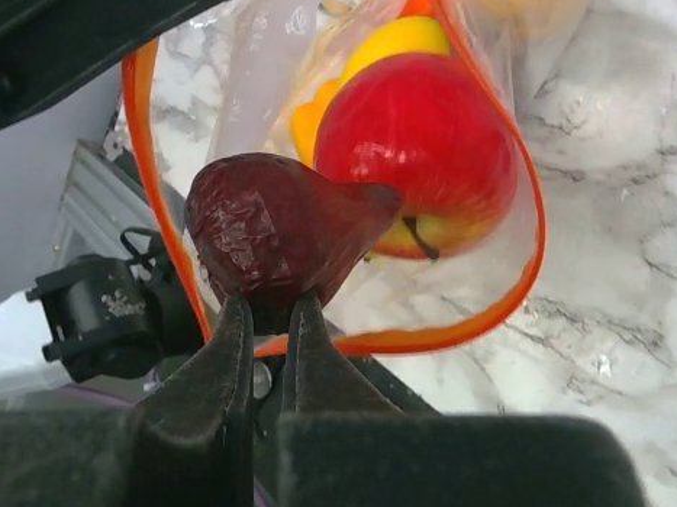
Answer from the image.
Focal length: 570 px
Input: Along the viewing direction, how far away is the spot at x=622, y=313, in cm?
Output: The depth is 31.3 cm.
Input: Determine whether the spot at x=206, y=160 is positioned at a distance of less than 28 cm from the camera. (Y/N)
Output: N.
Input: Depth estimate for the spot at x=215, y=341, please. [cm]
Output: I'd estimate 10.5 cm.
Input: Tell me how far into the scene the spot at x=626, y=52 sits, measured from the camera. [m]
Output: About 0.309 m from the camera.
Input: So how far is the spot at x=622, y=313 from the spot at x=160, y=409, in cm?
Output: They're about 29.5 cm apart.
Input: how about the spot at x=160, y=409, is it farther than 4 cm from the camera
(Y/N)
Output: Y.
